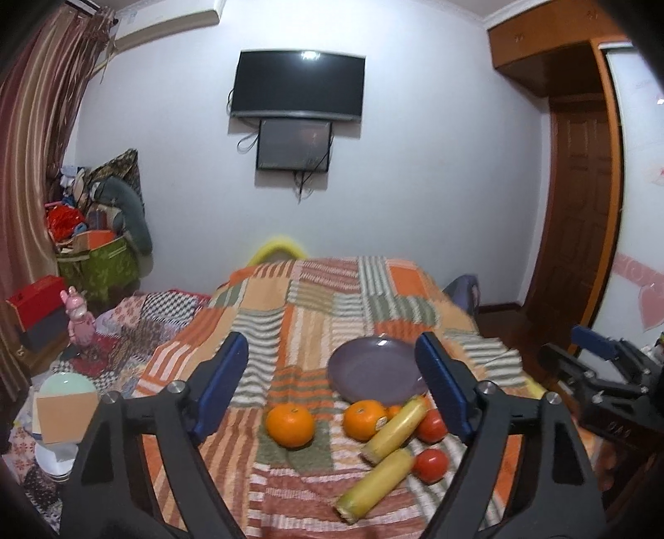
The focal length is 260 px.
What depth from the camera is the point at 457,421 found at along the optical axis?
7.0 cm

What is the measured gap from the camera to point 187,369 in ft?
1.137

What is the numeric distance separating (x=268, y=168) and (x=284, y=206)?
0.244 metres

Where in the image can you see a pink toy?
(81, 319)

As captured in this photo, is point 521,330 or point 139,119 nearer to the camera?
point 139,119

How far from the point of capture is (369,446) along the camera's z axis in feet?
0.849

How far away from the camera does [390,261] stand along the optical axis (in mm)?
908

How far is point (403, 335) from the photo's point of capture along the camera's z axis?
0.575 metres

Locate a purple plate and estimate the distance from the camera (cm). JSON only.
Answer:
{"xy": [374, 369], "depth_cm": 44.7}

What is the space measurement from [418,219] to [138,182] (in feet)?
5.941

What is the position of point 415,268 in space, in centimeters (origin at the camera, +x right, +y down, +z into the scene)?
(29.7, 0.2, 88.9)

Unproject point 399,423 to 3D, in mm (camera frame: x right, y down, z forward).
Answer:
(85, 201, 277)

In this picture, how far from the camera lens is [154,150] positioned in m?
1.154

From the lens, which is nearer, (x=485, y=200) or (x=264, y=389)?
(x=264, y=389)

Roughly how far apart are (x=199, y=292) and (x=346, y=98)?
1483 mm

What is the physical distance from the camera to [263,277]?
0.691 meters

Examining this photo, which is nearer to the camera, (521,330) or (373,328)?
(373,328)

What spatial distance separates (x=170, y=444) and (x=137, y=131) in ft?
5.973

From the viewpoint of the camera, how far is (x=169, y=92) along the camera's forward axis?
3.426ft

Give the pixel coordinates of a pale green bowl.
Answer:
(67,384)
